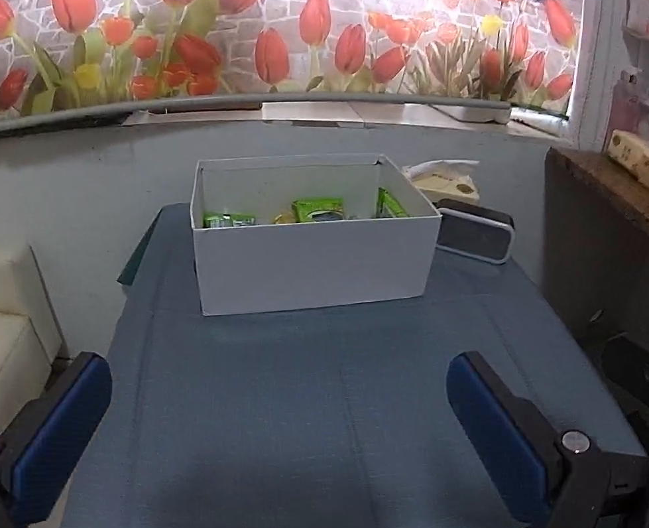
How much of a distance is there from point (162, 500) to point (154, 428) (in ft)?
0.25

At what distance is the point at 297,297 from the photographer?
487mm

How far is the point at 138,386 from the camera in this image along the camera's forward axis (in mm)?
375

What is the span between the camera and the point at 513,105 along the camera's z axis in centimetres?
82.5

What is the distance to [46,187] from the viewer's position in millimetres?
715

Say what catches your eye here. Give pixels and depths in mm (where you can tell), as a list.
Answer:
- snack packets (320, 211)
- box (313, 266): 465 mm
- counter (323, 442): 350 mm

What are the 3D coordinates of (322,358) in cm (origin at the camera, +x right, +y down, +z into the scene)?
(-0.1, 10.3, 43.7)

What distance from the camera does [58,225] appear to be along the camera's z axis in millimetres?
768

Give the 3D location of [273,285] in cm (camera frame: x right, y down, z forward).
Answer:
(-5.8, 2.5, 46.8)

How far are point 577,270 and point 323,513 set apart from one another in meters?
1.14

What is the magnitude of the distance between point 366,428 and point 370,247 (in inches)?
7.95

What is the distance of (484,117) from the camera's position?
2.807 feet

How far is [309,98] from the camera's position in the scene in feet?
2.32

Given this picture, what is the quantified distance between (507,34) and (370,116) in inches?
14.46

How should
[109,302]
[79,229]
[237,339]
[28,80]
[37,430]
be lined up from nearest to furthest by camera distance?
[37,430]
[237,339]
[28,80]
[79,229]
[109,302]

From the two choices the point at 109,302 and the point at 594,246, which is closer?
the point at 109,302

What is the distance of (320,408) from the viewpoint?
38.2 centimetres

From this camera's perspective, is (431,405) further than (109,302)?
No
